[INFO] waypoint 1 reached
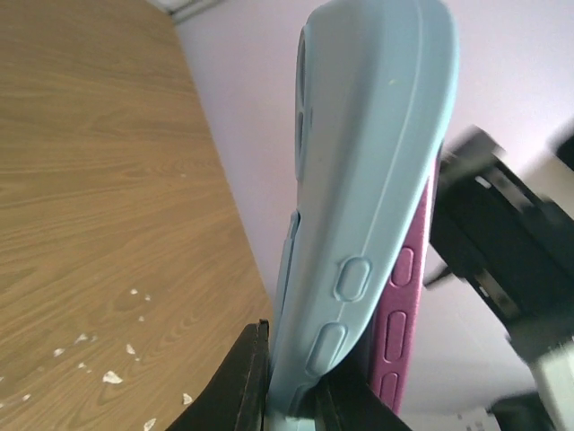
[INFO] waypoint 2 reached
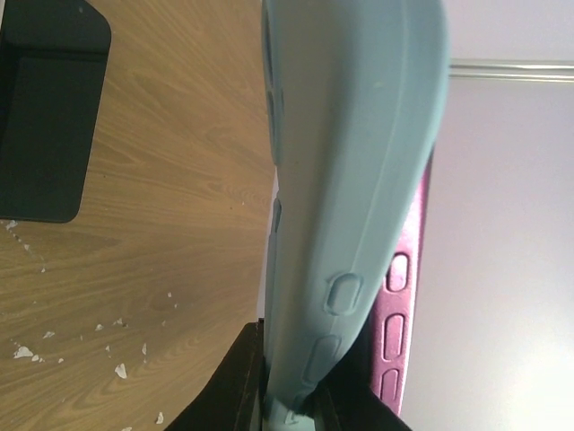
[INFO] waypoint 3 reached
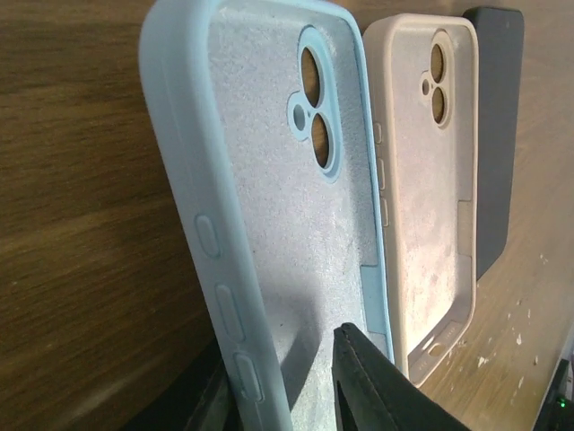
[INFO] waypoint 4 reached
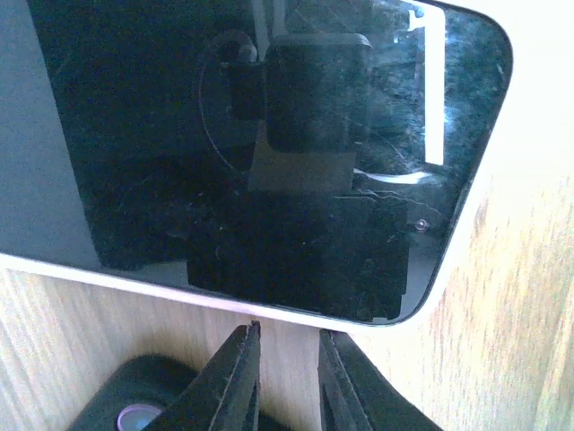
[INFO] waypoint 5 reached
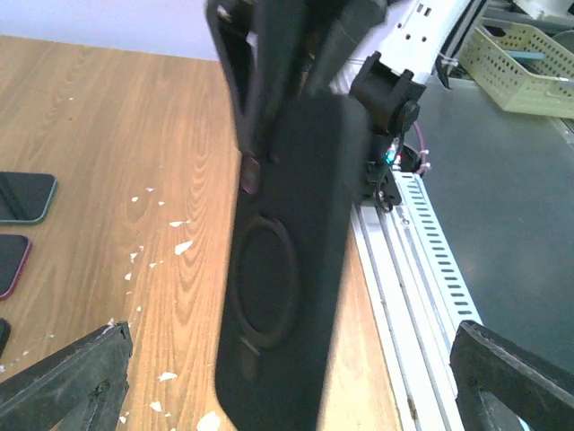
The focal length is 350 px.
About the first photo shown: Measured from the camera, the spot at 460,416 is forty-six centimetres away.
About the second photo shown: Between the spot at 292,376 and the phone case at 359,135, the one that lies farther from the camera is the spot at 292,376.
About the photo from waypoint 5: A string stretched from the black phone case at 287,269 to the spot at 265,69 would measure eight centimetres.
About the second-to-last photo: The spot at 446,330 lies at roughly ten centimetres from the camera.
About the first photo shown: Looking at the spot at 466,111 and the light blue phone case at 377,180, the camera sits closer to the light blue phone case at 377,180.
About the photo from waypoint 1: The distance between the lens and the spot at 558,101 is sixty centimetres.
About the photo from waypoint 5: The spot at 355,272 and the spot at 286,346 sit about thirty centimetres from each other.
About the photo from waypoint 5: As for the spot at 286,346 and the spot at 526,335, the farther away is the spot at 526,335.
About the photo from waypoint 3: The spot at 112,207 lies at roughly seven centimetres from the camera.
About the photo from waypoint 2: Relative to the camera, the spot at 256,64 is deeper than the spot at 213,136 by eleven centimetres.
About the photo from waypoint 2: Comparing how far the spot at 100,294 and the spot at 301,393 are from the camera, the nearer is the spot at 301,393.
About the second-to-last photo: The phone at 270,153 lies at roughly eight centimetres from the camera.
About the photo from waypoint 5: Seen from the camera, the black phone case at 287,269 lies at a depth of thirteen centimetres.
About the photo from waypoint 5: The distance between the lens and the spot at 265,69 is fourteen centimetres.
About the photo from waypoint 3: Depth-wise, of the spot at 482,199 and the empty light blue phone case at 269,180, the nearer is the empty light blue phone case at 269,180.
